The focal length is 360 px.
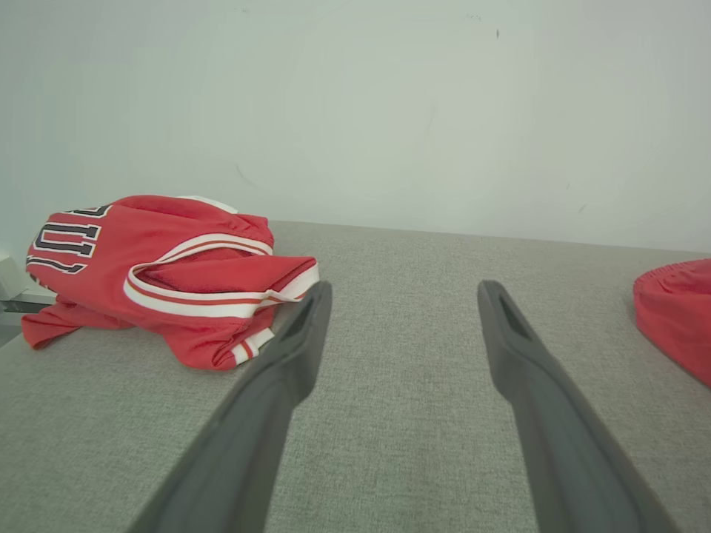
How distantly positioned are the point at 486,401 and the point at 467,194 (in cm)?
45.0

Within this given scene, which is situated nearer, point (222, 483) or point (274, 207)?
point (222, 483)

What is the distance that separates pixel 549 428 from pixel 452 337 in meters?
0.213

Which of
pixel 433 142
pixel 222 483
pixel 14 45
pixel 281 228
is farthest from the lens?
pixel 14 45

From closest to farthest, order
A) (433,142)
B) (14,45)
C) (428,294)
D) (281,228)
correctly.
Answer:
(428,294) < (281,228) < (433,142) < (14,45)

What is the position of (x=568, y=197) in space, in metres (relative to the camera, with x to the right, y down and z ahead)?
(0.360, -0.119, 0.567)

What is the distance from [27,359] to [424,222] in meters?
0.533

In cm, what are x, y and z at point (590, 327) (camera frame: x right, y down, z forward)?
(19.3, 5.0, 26.9)

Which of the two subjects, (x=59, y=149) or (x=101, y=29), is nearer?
(x=101, y=29)

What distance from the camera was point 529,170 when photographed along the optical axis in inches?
22.15

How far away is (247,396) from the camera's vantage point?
73mm

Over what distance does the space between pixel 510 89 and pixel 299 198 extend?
15.31 inches

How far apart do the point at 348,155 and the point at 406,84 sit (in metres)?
0.144

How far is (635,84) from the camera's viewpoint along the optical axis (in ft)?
1.576

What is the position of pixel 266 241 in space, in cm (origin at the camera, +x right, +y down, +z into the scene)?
(-8.5, -2.4, 36.0)

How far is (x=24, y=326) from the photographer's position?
0.304 meters

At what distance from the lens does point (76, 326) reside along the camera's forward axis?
315mm

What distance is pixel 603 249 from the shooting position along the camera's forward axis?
1.352ft

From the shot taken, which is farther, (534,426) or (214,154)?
(214,154)

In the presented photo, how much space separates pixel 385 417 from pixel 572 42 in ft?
1.877

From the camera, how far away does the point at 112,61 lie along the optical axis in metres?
0.623

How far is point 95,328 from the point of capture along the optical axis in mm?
312

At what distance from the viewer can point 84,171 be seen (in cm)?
72.0
